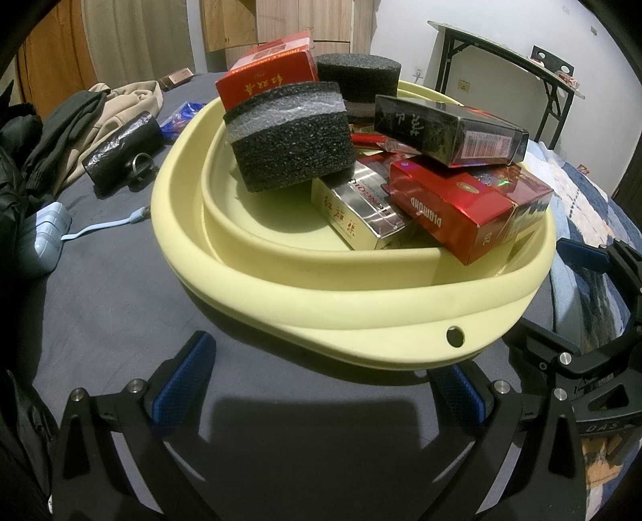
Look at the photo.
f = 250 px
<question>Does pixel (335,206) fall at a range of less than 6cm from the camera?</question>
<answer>No.</answer>
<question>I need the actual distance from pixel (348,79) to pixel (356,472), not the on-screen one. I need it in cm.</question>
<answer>About 23.3cm.</answer>
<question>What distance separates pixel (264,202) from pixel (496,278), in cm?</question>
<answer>About 13.4cm.</answer>
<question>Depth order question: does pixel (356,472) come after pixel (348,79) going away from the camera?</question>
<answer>No.</answer>
